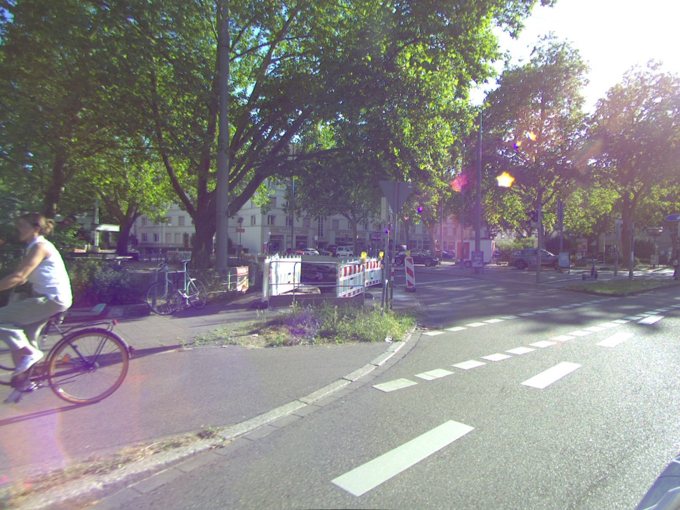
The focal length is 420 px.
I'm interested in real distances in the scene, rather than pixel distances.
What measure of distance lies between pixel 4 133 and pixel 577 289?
865 inches

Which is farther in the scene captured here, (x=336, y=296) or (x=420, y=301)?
(x=420, y=301)

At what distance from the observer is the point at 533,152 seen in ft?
134

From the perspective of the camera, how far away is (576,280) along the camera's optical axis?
62.0 feet

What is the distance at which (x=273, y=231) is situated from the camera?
7113 cm

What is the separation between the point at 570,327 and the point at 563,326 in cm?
22

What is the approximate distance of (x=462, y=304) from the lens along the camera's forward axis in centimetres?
1131

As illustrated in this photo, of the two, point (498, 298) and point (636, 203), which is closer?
point (498, 298)

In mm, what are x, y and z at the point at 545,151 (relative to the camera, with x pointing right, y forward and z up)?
(19688, 39933, 9503)

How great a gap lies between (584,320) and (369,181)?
64.2ft

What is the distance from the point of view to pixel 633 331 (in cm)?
769

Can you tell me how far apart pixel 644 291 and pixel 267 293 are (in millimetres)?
13419

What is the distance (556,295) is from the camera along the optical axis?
1365 cm

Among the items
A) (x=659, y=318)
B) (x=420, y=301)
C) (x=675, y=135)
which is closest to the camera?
(x=659, y=318)

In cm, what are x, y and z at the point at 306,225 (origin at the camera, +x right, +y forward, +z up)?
(-599, 7555, 514)

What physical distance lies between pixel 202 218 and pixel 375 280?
8.99m

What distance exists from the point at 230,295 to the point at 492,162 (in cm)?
3563

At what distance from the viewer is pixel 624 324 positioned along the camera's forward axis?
8293 millimetres

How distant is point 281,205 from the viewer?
236 ft

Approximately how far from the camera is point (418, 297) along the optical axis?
12.9m

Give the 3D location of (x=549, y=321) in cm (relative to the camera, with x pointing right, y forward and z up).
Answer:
(440, 880, -134)

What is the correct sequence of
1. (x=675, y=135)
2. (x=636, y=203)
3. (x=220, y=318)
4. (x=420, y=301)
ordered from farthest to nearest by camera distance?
(x=636, y=203) → (x=675, y=135) → (x=420, y=301) → (x=220, y=318)

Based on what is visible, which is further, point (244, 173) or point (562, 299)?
point (244, 173)
